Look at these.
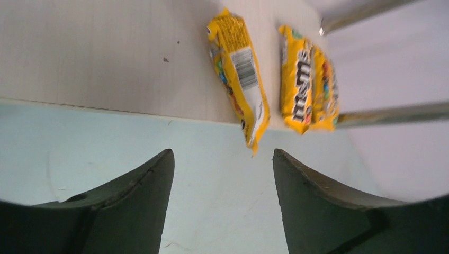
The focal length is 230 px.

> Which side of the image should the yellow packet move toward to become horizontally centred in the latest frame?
left
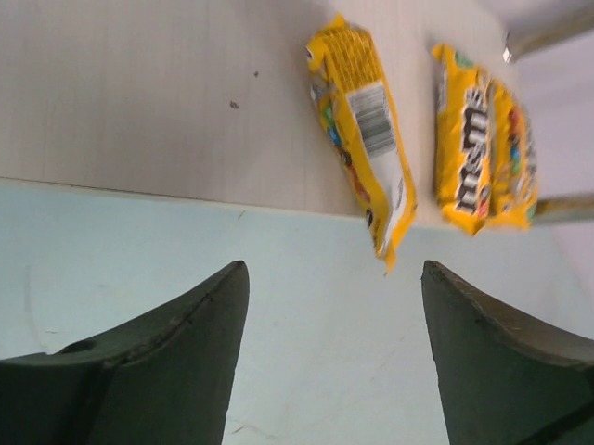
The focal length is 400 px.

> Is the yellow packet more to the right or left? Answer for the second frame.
right
